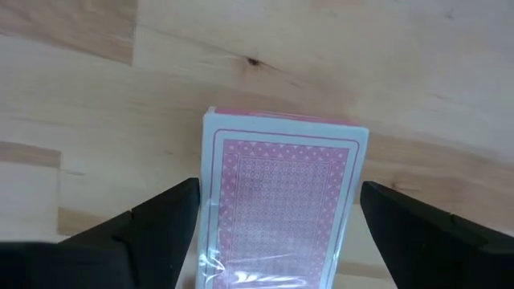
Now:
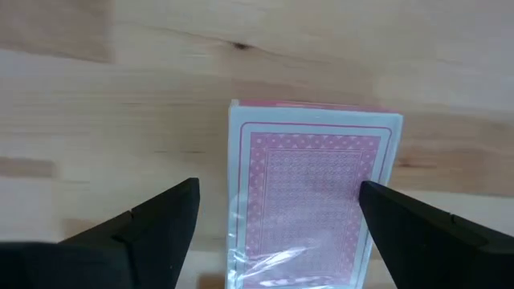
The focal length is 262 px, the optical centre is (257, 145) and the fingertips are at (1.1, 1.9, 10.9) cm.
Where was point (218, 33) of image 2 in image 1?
[234, 46]
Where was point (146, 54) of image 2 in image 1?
[165, 59]
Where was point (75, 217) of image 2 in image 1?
[71, 206]
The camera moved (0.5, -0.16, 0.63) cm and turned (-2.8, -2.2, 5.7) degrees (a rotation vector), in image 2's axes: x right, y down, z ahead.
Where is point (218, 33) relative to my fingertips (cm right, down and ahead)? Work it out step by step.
Match in image 1: (234, 46)
Lens distortion: small, but there's too little parallax to triangulate reliably
Depth ≈ 9.7 cm
Right of the camera = (x - centre x) * depth / focal length = (218 - 257) * 9.7 / 262 = -1.4 cm
Down from the camera = (y - centre y) * depth / focal length = (33 - 145) * 9.7 / 262 = -4.1 cm
From the fingertips = (right, down, depth) - fingertips = (-1.4, -4.1, 9.7) - (1.1, 1.9, 10.9) = (-2.5, -6.0, -1.2) cm
Would closing now pinch that exact spot? no
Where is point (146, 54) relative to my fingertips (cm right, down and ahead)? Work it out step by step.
Match in image 1: (165, 59)
Lens distortion: small
Without the rotation = (165, 59) rotated by (2.8, 2.2, -5.7) degrees = (166, 55)
Parallax in x = 166 - 146 = 20 px
Pixels from centre = 166 - 257 = -91 px
Depth = (focal length * move right - pixels from centre * move ahead) / parallax = (262 * 0.5 - (-91) * 0.63) / 20 = (131 - (-57.33)) / 20 = 188.33 / 20 = 9.4 cm
Right of the camera = (x - centre x) * depth / focal length = (146 - 257) * 9.4 / 262 = -4.0 cm
Down from the camera = (y - centre y) * depth / focal length = (54 - 145) * 9.4 / 262 = -3.3 cm
From the fingertips = (right, down, depth) - fingertips = (-4.0, -3.3, 9.4) - (1.1, 1.9, 10.9) = (-5.1, -5.2, -1.5) cm
Would closing now pinch that exact spot? no
